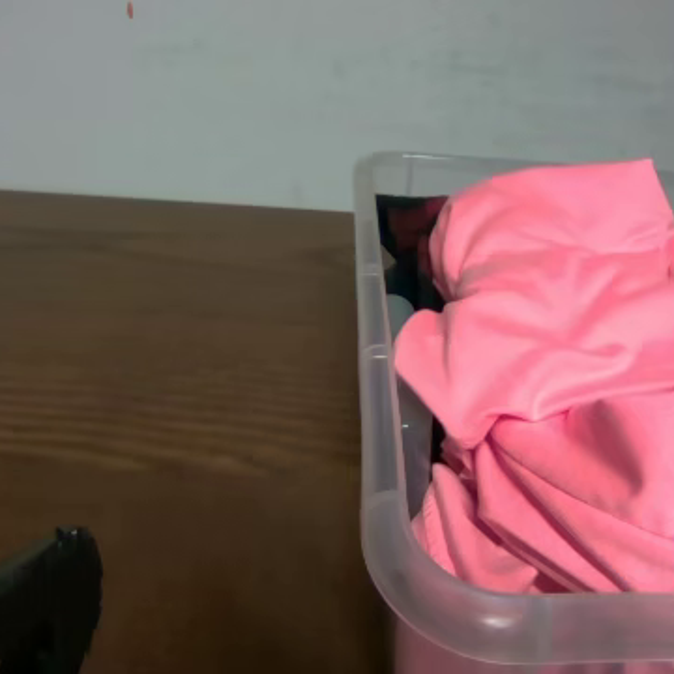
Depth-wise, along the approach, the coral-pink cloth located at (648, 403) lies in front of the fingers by 6 cm.
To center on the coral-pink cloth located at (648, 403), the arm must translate right.
